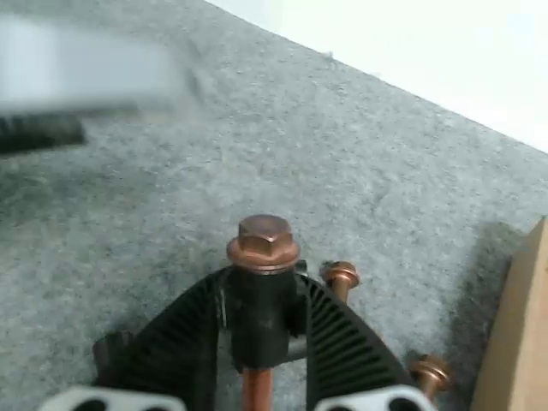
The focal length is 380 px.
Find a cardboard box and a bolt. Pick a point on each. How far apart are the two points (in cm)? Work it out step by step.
Cardboard box: at (512, 378), depth ≈ 16.5 cm
Bolt: at (341, 277), depth ≈ 22.2 cm
Offset in the image plane ≈ 7.2 cm
Depth offset = 22.2 - 16.5 = 5.7 cm
Straight-line distance = sqrt(offset in the image plane^2 + depth offset^2) = sqrt(7.2^2 + 5.7^2) = 9.2 cm
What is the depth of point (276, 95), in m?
0.38
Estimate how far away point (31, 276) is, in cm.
20.1
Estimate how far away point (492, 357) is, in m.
0.20
